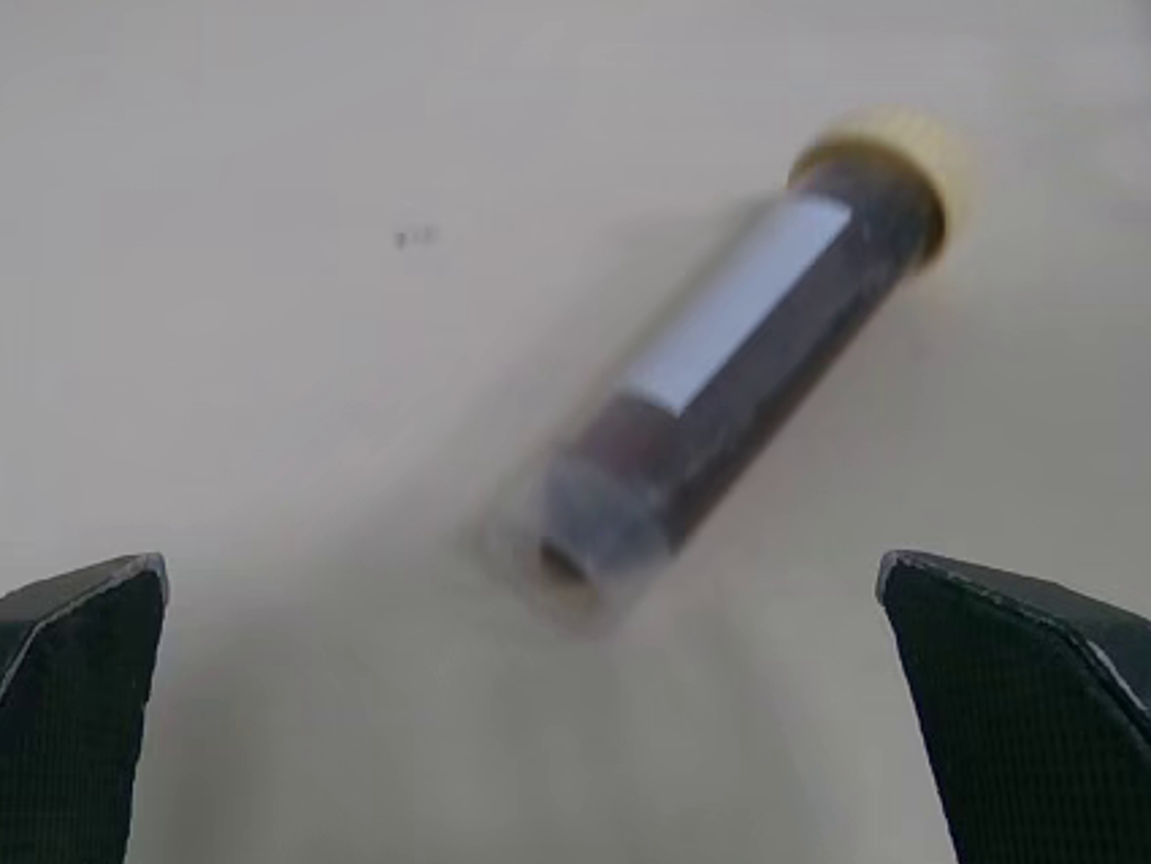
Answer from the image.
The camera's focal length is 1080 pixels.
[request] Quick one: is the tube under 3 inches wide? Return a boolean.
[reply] True
